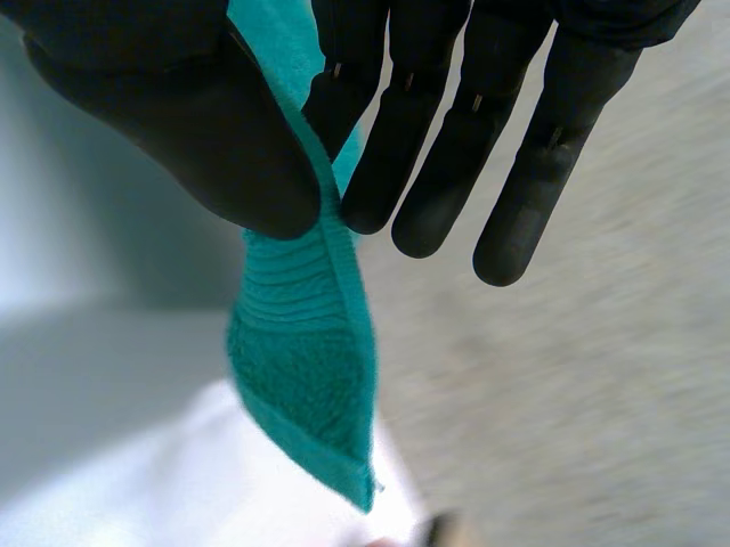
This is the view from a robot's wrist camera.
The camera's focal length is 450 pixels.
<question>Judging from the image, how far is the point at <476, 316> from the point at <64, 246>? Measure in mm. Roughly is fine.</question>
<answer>~438 millimeters</answer>
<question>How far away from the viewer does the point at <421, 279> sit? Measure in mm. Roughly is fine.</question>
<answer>Looks like 573 millimeters.</answer>
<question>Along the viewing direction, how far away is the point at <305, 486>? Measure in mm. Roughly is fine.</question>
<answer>The camera is 371 millimeters from the point at <305, 486>.</answer>
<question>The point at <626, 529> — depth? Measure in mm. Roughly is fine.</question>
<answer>Estimated at 531 millimeters.</answer>
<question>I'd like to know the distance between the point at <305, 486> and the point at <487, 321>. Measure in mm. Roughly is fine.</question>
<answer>approx 297 millimeters</answer>
